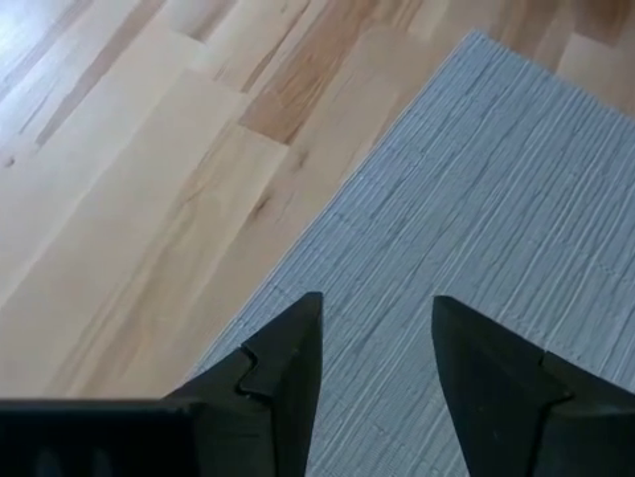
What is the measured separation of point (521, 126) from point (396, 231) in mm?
111

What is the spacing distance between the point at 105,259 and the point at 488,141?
0.238m

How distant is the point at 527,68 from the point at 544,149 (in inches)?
2.49

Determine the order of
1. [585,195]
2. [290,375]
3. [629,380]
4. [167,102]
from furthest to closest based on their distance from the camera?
[167,102], [585,195], [629,380], [290,375]

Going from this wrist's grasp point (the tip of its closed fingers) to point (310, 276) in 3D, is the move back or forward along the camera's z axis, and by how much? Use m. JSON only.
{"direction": "forward", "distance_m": 0.129}

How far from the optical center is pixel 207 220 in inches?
9.89

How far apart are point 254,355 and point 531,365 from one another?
0.045 m

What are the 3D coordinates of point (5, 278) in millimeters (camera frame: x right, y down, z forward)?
(-169, 22, 243)

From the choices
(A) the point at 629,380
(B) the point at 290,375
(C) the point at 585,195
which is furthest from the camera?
(C) the point at 585,195

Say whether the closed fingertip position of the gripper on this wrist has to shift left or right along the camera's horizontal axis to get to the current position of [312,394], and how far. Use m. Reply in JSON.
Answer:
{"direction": "left", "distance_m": 0.019}

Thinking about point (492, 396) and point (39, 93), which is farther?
point (39, 93)

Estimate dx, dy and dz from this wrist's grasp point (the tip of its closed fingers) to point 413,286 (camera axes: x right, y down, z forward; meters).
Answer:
(0.035, 0.007, 0.125)

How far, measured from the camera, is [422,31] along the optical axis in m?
0.294

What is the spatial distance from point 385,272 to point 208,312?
0.098m

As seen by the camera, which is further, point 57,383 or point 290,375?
point 57,383

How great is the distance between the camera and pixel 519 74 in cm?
28.0

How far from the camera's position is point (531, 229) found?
0.794 ft

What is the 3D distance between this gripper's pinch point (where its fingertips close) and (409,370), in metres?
0.124

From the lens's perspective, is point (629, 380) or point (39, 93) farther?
point (39, 93)

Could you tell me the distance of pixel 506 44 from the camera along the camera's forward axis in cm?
28.9

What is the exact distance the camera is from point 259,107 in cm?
27.6

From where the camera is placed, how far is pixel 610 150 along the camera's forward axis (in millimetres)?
258

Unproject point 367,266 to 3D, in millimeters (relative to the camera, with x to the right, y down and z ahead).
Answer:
(28, 16, 238)

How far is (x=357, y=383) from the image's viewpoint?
0.217 m

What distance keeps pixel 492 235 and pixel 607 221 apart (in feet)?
0.234

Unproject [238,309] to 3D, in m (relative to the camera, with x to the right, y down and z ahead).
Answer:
(-0.042, 0.038, 0.233)

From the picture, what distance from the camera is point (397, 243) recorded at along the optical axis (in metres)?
0.243
